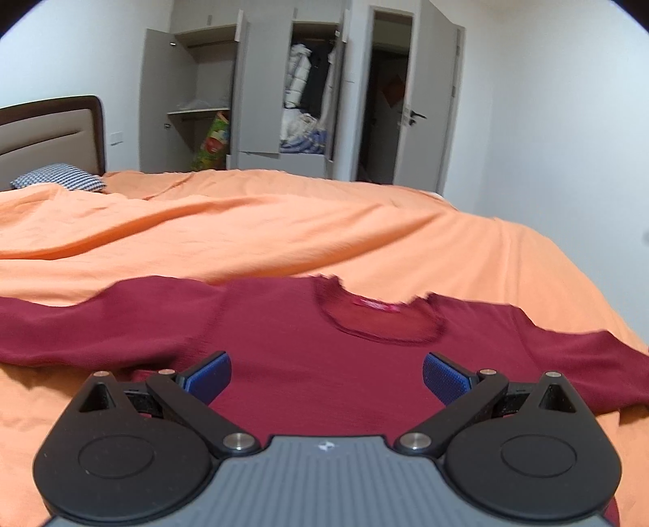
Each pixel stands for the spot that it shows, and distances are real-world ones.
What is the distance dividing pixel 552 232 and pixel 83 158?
309.0 centimetres

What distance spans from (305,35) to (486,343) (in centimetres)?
313.9

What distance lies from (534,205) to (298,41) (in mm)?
2581

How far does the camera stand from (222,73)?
273.3 cm

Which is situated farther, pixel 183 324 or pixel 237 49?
pixel 237 49

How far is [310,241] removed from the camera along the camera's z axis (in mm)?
469

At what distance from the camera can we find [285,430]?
199 mm

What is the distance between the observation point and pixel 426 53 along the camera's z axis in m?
1.729

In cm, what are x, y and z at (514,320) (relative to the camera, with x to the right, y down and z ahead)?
(24.9, 5.4, 34.1)

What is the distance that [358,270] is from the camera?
44.0 cm

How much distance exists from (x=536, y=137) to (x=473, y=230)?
1898 mm

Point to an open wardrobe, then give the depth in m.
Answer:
[260, 100], 2.382 m

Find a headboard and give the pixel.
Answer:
(52, 134)

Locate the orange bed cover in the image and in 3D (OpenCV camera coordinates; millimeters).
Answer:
[284,227], at (-73, -93, 531)

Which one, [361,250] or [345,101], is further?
[345,101]

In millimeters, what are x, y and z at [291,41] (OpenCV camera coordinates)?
(-328, -2327, 2265)

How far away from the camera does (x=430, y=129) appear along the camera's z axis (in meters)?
2.203

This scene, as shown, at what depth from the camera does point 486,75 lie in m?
2.107

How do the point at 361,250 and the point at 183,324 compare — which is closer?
the point at 183,324

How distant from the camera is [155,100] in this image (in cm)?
221.3

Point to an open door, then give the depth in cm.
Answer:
[422,108], 199.1 cm
